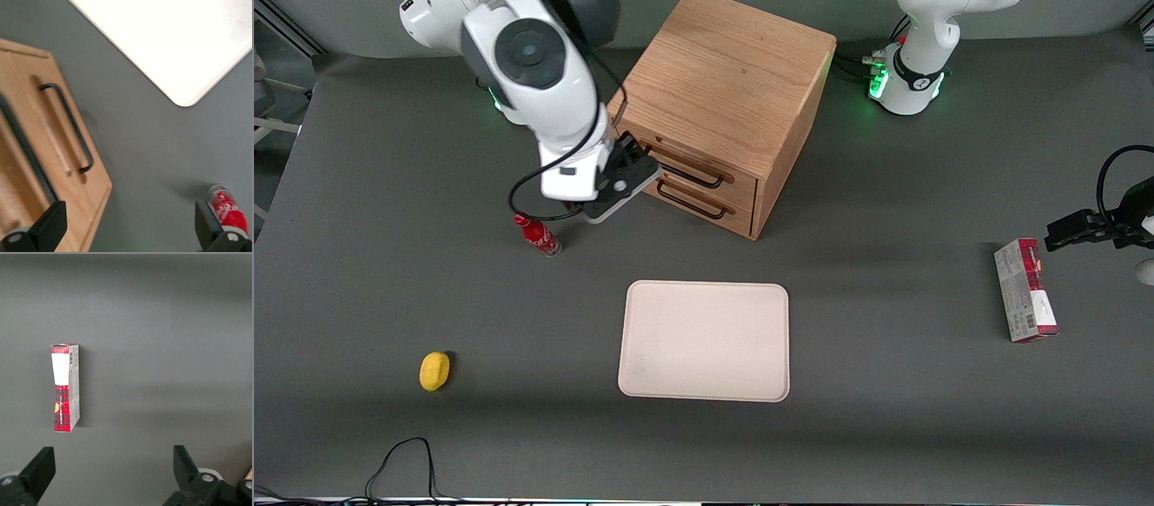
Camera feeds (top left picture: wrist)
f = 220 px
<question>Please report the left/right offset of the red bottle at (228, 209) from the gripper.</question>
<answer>Around 0.184m to the right.</answer>
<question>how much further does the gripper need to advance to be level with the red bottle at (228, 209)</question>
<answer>Something like 0.274m.</answer>
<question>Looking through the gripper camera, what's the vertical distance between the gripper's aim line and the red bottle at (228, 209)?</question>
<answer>Roughly 0.145m down.</answer>
